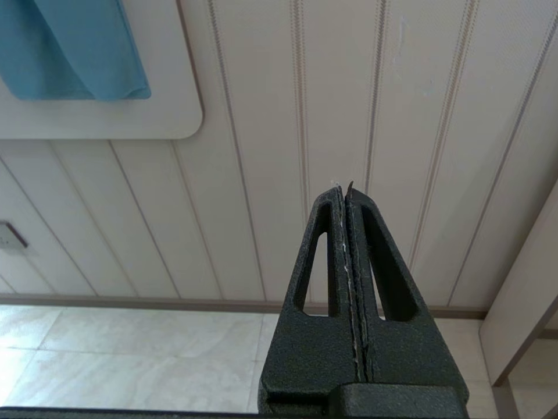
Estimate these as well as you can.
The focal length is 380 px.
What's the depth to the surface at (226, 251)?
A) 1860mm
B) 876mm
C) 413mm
B
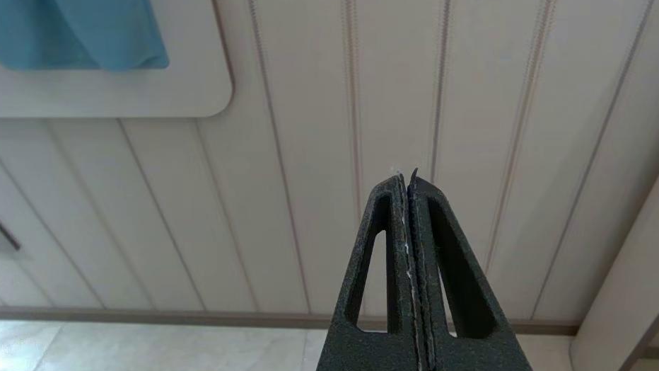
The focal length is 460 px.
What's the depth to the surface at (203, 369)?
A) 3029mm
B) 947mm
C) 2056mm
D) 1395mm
B
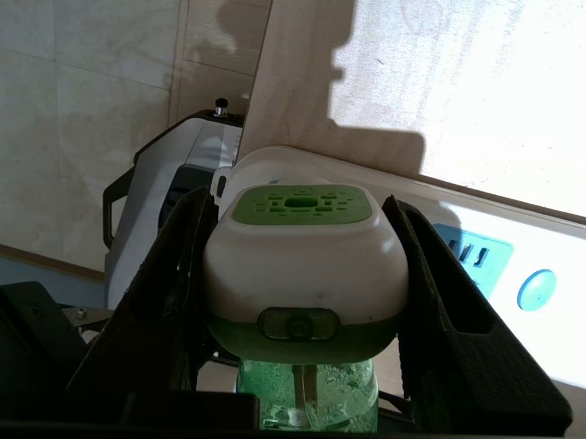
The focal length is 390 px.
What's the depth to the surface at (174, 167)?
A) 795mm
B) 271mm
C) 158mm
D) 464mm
A
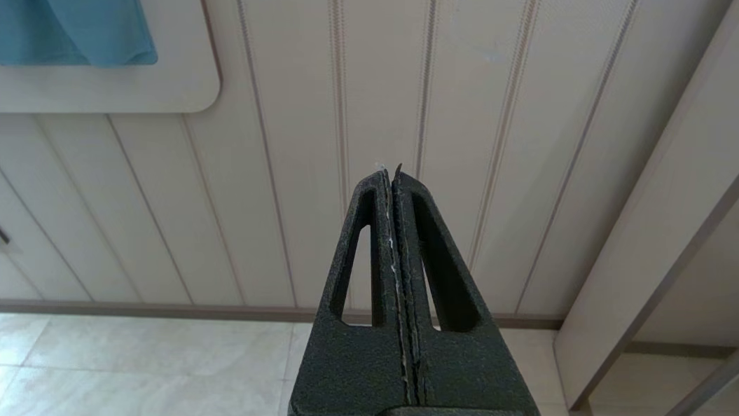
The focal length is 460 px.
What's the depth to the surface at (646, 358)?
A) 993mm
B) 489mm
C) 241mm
A
